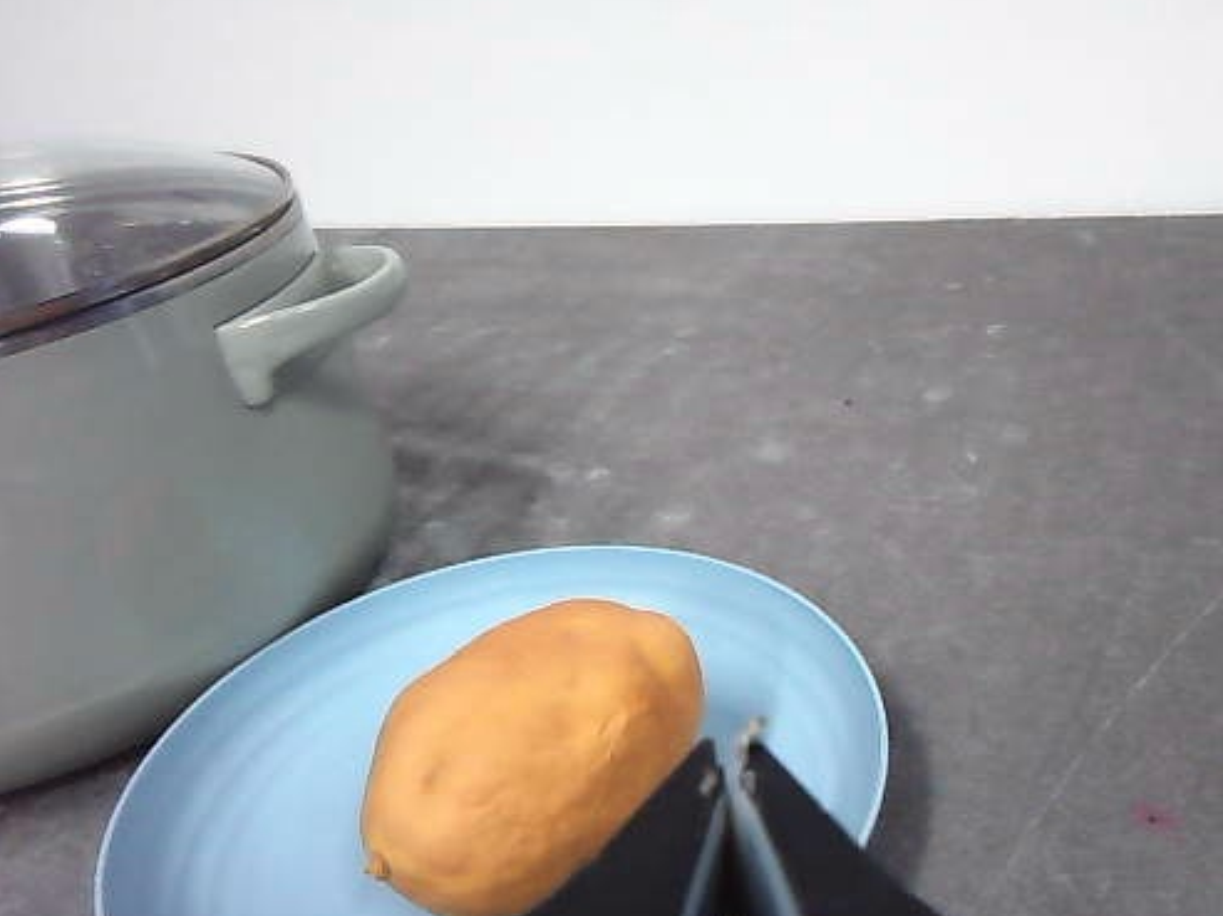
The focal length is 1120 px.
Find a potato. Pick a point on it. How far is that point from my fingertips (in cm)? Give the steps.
Where the fingertips would meet: at (728, 768), depth ≈ 13.4 cm
Potato: at (519, 753), depth ≈ 25.3 cm
Ahead = object depth - fingertip depth = 25.3 - 13.4 = 11.9 cm
Right of the fingertips ≈ -4.7 cm
Down from the fingertips ≈ 2.0 cm
Total distance = √(ahead² + right² + down²) = √(11.9² + (-4.7)² + 2.0²) = 12.9 cm
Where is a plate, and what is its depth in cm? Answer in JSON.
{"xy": [231, 880], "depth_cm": 28.9}
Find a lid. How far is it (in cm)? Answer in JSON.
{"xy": [33, 234], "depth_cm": 42.6}
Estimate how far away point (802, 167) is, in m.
0.756
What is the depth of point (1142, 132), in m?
0.683
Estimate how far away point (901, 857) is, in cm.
28.2
